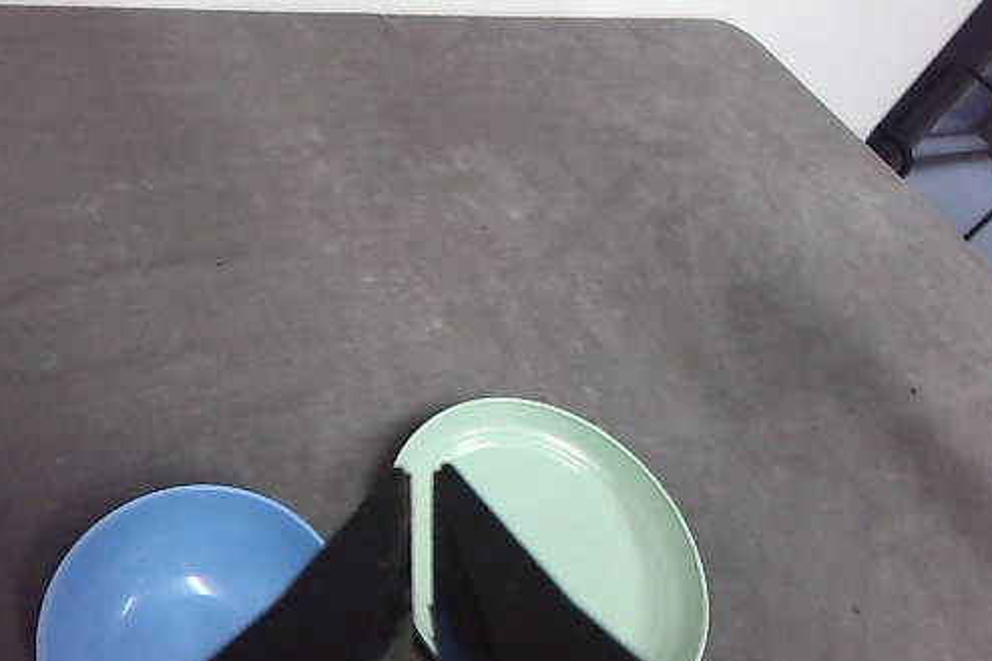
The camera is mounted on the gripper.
Estimate how much forward motion is left before the fingertips draw even with the blue bowl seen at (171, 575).
(1) 26.7 centimetres
(2) 40.3 centimetres
(3) 60.9 centimetres
(4) 17.7 centimetres
-> 1
From the wrist cam's point of view, where is the blue bowl relative to the gripper's aim, horizontally and vertically?
(1) right by 12.6 centimetres, then down by 22.7 centimetres
(2) left by 12.6 centimetres, then down by 22.7 centimetres
(3) right by 12.6 centimetres, then up by 22.7 centimetres
(4) left by 12.6 centimetres, then up by 22.7 centimetres
-> 2
